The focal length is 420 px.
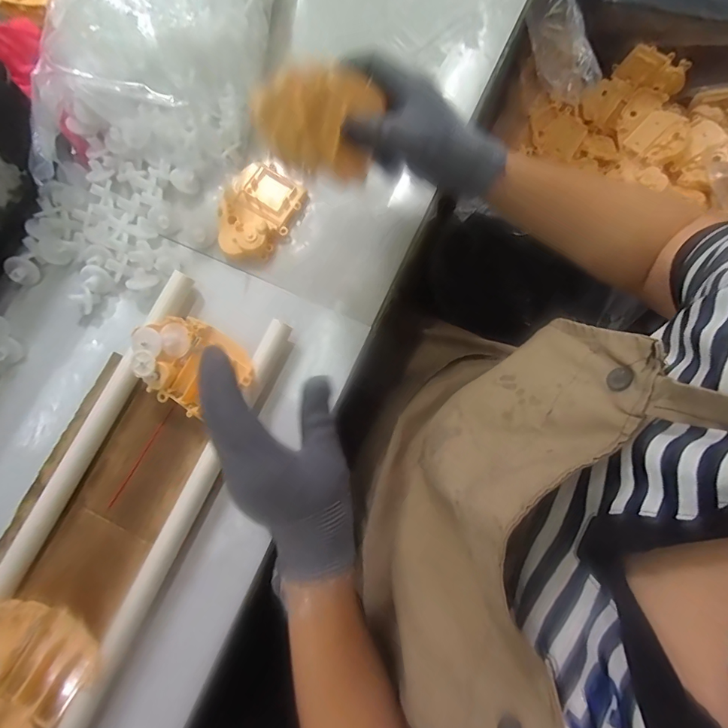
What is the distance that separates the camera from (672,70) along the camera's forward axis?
24.82 inches

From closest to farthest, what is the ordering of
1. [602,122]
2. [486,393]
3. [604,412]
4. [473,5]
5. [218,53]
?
[604,412], [486,393], [218,53], [473,5], [602,122]

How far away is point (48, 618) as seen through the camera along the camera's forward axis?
31.6cm

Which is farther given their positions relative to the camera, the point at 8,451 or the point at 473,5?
the point at 473,5

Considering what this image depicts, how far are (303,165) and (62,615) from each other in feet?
1.253

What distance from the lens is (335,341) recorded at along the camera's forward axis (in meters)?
0.393

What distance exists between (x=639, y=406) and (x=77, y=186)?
50.8cm

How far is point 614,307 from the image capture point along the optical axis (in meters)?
0.507

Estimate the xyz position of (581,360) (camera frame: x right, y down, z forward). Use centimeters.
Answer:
(13.1, -0.2, 25.3)

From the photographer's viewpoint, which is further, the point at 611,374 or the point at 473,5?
the point at 473,5

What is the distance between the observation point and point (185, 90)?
39.7 cm

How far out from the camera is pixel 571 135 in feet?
2.201

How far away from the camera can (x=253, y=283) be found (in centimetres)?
40.7

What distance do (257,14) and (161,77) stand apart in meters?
0.123

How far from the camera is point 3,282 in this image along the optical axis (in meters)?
0.402

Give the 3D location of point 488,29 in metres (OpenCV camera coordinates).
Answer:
(0.135, -0.362, 0.457)

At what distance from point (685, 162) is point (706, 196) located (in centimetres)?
6.0

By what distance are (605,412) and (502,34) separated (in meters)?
0.446

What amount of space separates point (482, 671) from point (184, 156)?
0.480m

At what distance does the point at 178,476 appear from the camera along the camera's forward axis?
0.369 meters

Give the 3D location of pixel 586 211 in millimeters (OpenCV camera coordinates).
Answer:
(186, -127, 351)

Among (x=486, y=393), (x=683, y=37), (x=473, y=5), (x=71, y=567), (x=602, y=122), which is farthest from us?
(x=602, y=122)

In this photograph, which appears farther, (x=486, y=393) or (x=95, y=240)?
(x=95, y=240)
